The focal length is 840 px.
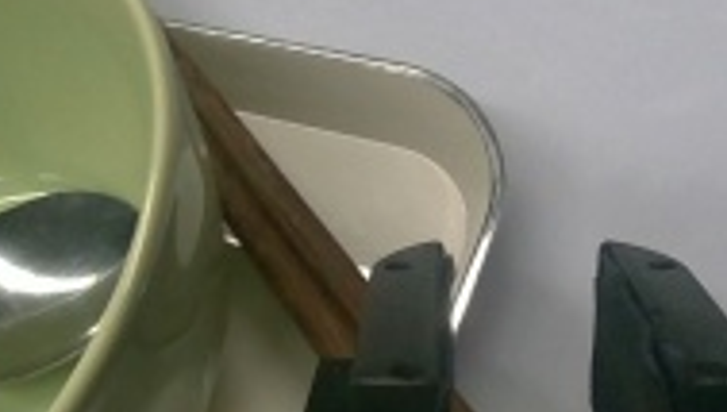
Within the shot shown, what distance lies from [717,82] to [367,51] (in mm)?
78

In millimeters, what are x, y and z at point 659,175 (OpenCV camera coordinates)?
(59, -6, 161)

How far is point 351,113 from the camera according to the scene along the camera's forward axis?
7.01 inches

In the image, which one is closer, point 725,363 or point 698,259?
point 725,363

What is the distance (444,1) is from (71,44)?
87 mm

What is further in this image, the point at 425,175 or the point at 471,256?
the point at 425,175

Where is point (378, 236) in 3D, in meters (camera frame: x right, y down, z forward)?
(0.004, 0.006, 0.168)

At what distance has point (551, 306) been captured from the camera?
15.3 cm

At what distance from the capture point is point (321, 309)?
0.474ft

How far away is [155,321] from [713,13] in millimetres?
139

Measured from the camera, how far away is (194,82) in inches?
7.33

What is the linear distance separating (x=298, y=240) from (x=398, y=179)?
0.028 metres

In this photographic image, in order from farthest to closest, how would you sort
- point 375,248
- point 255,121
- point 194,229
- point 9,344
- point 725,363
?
point 255,121 → point 375,248 → point 9,344 → point 194,229 → point 725,363

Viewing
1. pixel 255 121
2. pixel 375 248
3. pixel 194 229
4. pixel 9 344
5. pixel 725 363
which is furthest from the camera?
pixel 255 121

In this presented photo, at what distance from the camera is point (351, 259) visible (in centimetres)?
16.7

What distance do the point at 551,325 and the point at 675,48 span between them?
6.9cm

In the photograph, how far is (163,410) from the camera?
110 millimetres

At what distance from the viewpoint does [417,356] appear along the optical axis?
0.076 metres

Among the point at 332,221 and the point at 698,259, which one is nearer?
the point at 698,259

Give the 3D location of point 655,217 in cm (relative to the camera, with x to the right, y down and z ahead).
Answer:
(5.7, 0.2, 15.7)

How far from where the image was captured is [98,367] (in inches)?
3.55

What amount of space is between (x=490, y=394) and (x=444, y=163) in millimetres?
49

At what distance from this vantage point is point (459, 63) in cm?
18.8
